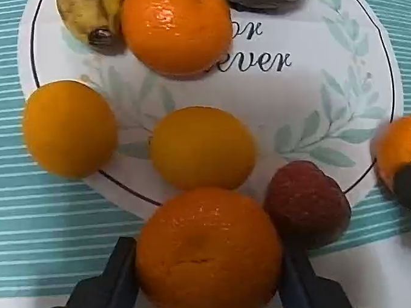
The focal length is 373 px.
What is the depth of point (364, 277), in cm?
14.3
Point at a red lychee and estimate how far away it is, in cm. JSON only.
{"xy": [305, 203], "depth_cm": 11.8}
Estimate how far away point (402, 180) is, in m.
0.133
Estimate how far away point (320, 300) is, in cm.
8.5
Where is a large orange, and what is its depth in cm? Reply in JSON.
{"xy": [208, 259], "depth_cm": 9.7}
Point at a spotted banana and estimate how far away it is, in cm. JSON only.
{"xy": [87, 7], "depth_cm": 13.1}
